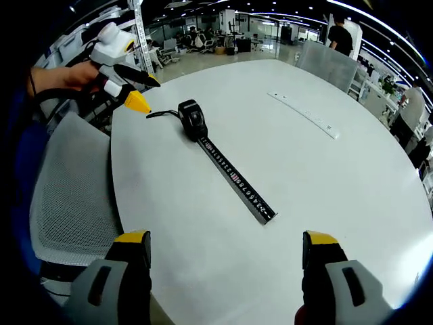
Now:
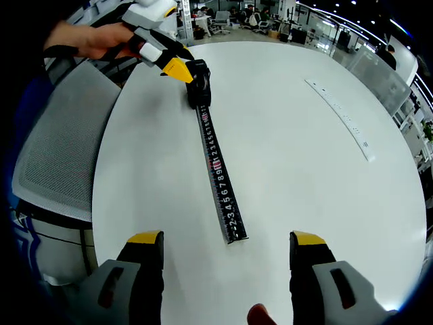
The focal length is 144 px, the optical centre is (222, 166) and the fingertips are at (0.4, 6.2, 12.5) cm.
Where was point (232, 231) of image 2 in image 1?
[265, 215]
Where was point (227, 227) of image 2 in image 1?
[261, 213]
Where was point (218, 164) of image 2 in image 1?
[235, 176]
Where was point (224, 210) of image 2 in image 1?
[254, 204]
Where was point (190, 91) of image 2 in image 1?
[187, 128]
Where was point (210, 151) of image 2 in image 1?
[225, 169]
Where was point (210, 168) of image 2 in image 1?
[231, 181]
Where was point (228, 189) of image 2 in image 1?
[250, 189]
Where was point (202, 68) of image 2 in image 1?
[195, 108]
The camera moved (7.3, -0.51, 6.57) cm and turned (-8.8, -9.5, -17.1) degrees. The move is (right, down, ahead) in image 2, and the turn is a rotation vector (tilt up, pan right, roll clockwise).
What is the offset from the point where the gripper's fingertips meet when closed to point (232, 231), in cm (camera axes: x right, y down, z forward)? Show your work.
Same point in image 1: (265, 215)
Lens distortion: small
Corrected for the turn = (265, 215) rotated by (8.8, 9.5, 17.1) degrees = (276, 208)
Shift in x = 276 - 232 = 44 px
Pixels from centre = 276 - 222 = 54 px
Depth = (focal length * move right - pixels from centre * move ahead) / shift = (144 * 7.3 - 54 * 6.57) / 44 = (1051.2 - 354.78) / 44 = 696.42 / 44 = 15.8 cm
Right of the camera ~ 1.1 cm
Down from the camera ~ 7.8 cm
Offset = (right, down, depth) - fingertips = (1.1, 7.8, 15.8) - (0.4, 6.2, 12.5) = (0.7, 1.6, 3.3) cm
Between the fingers? no
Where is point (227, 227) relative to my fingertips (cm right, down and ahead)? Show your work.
Same point in image 1: (261, 213)
Lens distortion: small
Corrected for the turn = (261, 213) rotated by (8.8, 9.5, 17.1) degrees = (273, 204)
Shift in x = 273 - 227 = 46 px
Pixels from centre = 273 - 222 = 51 px
Depth = (focal length * move right - pixels from centre * move ahead) / shift = (144 * 7.3 - 51 * 6.57) / 46 = (1051.2 - 335.07) / 46 = 716.13 / 46 = 15.6 cm
Right of the camera ~ 0.6 cm
Down from the camera ~ 7.0 cm
Offset = (right, down, depth) - fingertips = (0.6, 7.0, 15.6) - (0.4, 6.2, 12.5) = (0.2, 0.8, 3.1) cm
Between the fingers? no
